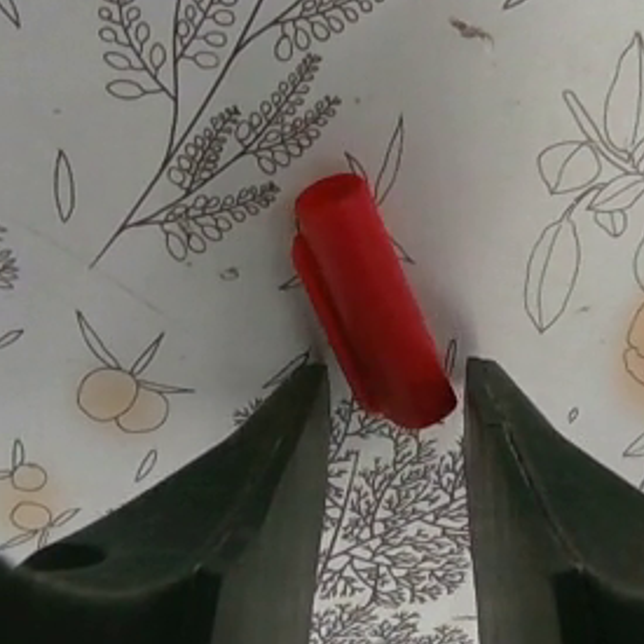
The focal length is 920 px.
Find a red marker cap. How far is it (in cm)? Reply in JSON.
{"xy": [368, 298], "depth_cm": 13.6}
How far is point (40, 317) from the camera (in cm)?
14.0
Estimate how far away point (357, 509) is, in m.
0.17
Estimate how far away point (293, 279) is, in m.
0.14
